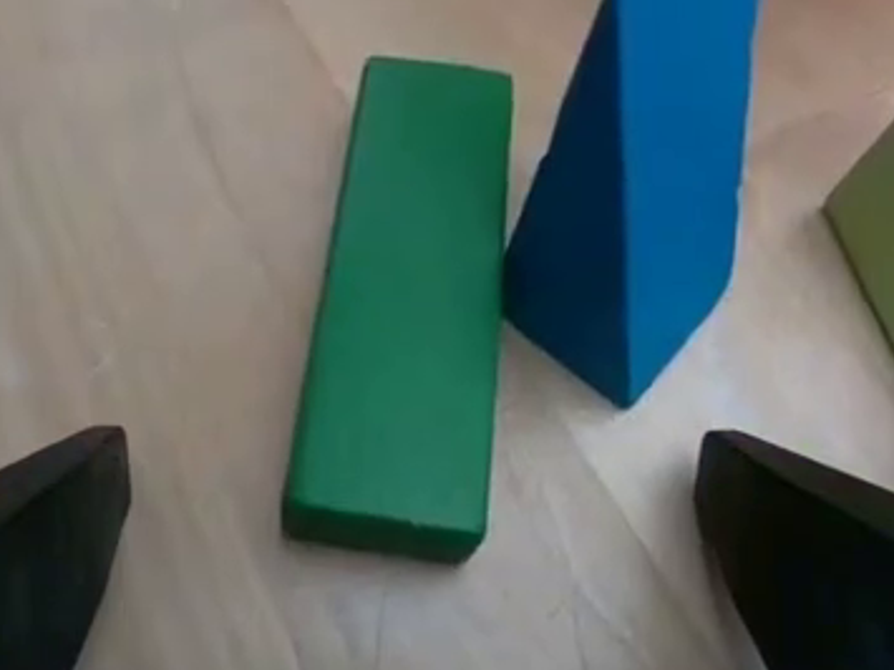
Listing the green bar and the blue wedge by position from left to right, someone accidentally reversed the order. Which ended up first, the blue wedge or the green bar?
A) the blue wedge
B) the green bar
A) the blue wedge
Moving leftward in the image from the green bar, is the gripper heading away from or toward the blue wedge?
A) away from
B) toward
A) away from
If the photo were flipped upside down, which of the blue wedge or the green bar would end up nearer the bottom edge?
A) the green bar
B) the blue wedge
B) the blue wedge
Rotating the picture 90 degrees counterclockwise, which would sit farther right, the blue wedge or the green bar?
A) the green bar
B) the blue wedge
A) the green bar
